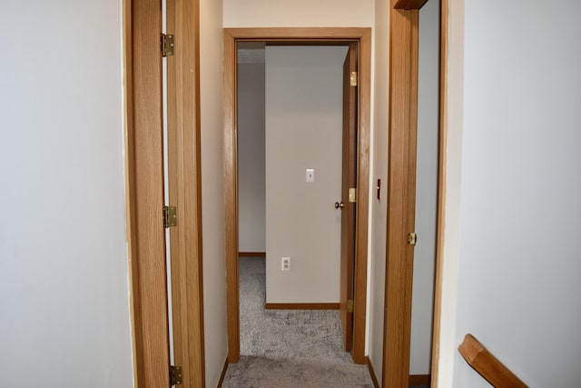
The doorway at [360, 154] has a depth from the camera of three hundred twenty-five centimetres.
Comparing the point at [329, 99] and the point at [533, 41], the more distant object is the point at [329, 99].
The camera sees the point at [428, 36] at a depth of two hundred ninety-five centimetres.
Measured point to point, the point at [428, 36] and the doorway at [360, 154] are seventy-nine centimetres apart.
